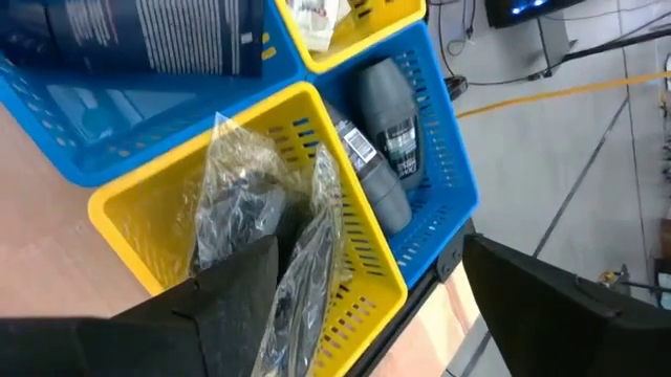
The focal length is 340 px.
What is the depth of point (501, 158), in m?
2.08
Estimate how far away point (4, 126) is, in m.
0.14
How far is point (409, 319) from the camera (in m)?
0.29
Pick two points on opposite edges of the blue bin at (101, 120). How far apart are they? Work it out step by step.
Physical size ≈ 11.2 cm
Edges: (22, 126), (303, 67)
Size in pixels = √((303 − 22)² + (126 − 67)²) = 287 px
